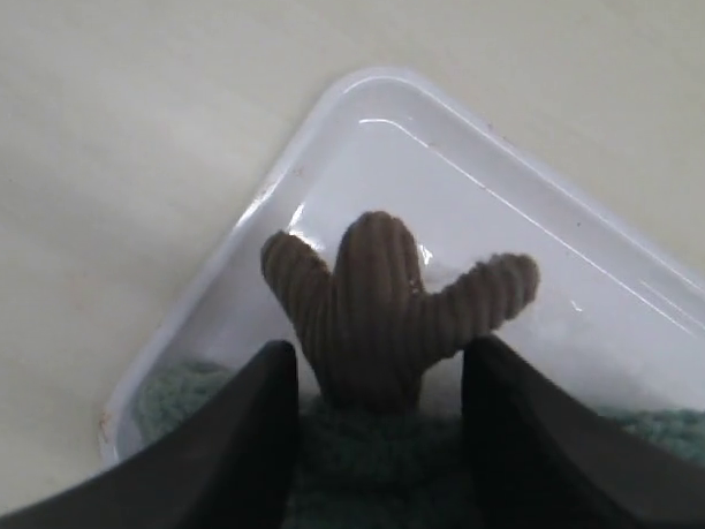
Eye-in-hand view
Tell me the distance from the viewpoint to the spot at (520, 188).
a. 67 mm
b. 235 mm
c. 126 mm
b.
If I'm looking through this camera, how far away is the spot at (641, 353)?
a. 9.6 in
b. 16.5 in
a.
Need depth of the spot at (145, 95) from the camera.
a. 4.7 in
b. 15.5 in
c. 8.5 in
c.
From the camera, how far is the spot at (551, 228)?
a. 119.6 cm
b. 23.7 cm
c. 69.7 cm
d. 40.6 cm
b.
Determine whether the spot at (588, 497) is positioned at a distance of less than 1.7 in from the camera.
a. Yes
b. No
b.
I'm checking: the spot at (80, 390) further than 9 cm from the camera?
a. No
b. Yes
b.
